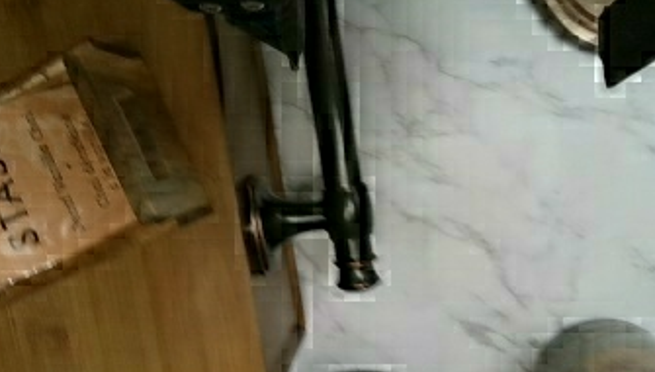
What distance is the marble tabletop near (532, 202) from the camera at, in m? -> 0.393
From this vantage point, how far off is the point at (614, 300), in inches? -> 15.5
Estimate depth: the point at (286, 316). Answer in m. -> 0.354
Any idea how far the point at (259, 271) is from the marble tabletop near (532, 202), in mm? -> 193
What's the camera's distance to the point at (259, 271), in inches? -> 12.0
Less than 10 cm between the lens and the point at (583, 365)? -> no
